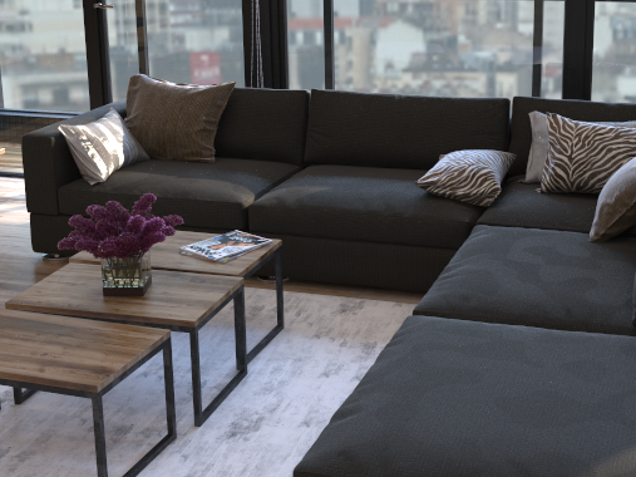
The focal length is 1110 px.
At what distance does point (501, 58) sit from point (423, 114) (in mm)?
658

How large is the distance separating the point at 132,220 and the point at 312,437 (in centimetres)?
87

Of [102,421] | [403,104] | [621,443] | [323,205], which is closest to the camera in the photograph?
[621,443]

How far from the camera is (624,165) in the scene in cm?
440

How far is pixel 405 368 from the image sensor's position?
299 centimetres

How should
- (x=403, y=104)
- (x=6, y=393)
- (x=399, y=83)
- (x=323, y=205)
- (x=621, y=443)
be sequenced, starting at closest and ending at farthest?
1. (x=621, y=443)
2. (x=6, y=393)
3. (x=323, y=205)
4. (x=403, y=104)
5. (x=399, y=83)

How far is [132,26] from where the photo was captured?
6059 mm

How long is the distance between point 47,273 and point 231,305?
96cm

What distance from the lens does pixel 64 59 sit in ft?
20.5

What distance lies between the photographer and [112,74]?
619 cm

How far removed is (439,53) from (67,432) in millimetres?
2879

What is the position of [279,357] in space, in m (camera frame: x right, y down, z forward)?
(-0.14, 0.42, 3.99)

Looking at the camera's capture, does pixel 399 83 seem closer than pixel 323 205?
No

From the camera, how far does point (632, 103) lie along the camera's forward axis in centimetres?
477

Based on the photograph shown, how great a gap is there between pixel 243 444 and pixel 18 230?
102 inches

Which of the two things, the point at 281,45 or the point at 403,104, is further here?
the point at 281,45

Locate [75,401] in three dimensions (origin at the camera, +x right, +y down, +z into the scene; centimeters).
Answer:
(-78, 52, 370)

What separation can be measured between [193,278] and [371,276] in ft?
3.30

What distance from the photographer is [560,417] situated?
2.67m

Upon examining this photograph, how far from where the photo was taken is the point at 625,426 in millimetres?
2626

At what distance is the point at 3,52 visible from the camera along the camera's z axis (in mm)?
6360

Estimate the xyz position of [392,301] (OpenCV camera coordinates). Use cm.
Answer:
(30, 25, 447)

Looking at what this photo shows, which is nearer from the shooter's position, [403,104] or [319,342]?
[319,342]
